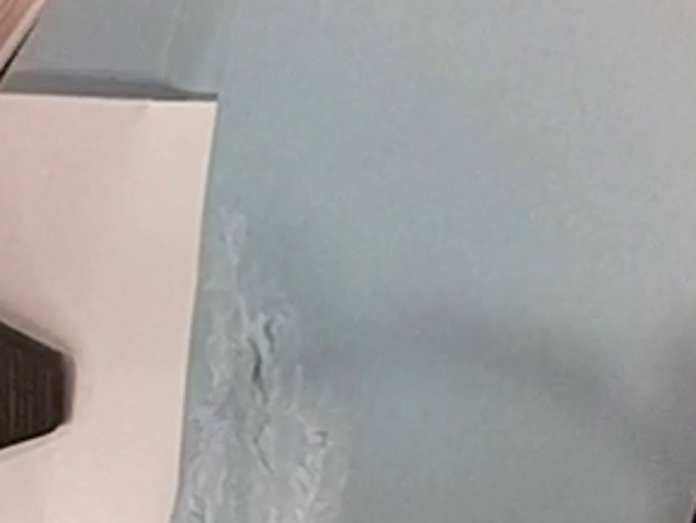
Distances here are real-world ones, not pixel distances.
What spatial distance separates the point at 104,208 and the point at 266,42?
4.2 centimetres

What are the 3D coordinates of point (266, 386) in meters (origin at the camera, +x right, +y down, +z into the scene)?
(-0.013, 0.019, 0.126)

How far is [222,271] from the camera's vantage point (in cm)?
13.4

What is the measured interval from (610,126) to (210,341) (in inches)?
2.85

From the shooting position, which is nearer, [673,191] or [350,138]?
[673,191]

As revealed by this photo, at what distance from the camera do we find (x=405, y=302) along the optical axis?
114mm

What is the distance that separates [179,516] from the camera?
13.5 cm

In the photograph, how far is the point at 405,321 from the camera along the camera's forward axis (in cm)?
11.3

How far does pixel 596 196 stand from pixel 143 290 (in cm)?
8.1

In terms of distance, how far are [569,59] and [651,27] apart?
0.012 metres

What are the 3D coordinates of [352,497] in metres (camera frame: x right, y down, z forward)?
(0.001, 0.034, 0.115)

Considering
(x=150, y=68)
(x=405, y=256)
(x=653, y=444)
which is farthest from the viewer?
(x=150, y=68)

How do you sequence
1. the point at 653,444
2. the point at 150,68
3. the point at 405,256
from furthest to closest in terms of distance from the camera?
1. the point at 150,68
2. the point at 405,256
3. the point at 653,444

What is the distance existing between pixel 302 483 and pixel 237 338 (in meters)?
0.026

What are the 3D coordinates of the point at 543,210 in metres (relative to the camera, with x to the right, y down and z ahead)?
(0.025, -0.007, 0.104)

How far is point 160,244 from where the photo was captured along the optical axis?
0.141 metres

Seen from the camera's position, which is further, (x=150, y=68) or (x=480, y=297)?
(x=150, y=68)

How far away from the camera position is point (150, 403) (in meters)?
0.140

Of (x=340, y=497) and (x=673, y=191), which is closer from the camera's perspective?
(x=673, y=191)

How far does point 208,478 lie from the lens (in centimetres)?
13.1

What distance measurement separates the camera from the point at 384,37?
0.122 metres

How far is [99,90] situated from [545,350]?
0.353ft

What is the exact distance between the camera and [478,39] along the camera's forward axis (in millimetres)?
112
